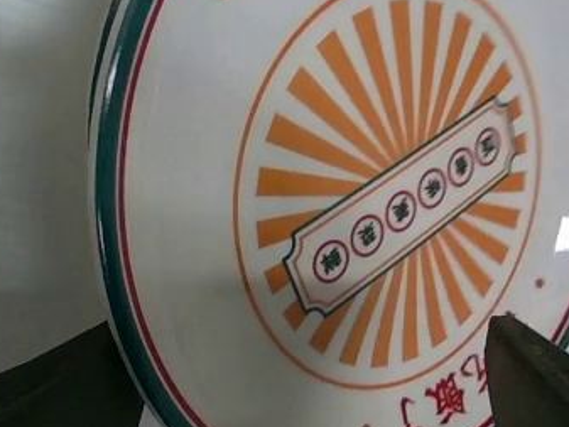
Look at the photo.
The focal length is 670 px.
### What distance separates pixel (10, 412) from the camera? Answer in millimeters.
91 mm

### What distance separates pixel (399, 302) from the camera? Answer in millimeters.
191 mm

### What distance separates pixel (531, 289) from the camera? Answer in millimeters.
216 mm

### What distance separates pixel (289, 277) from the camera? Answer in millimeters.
172 mm

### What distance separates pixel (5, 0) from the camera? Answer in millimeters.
144 mm

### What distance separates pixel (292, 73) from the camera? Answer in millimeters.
161 mm

